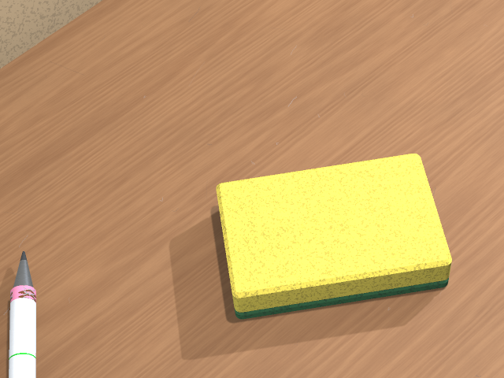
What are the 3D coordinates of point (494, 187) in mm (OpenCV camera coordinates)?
(131, -1, 561)

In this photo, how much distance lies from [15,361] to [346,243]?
0.171m

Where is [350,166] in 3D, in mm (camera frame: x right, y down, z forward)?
(52, -12, 545)

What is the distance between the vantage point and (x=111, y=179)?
580 millimetres

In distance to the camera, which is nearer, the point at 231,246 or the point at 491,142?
the point at 231,246

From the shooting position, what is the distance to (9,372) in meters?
0.503

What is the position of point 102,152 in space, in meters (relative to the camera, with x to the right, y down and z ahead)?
(-0.085, -0.021, 0.593)

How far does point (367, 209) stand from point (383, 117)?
0.085m

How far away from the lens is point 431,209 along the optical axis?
0.526 metres

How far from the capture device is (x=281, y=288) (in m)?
0.505

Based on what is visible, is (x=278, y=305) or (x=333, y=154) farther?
(x=333, y=154)

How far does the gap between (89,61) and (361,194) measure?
0.203m

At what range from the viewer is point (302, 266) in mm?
510

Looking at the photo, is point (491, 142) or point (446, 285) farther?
point (491, 142)

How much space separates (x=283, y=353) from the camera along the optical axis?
51.0cm

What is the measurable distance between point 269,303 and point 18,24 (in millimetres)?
244

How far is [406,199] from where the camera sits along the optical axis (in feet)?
1.739

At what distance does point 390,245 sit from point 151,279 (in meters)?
0.125

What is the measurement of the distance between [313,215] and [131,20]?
204 mm

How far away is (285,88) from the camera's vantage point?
0.612m

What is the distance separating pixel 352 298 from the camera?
521mm
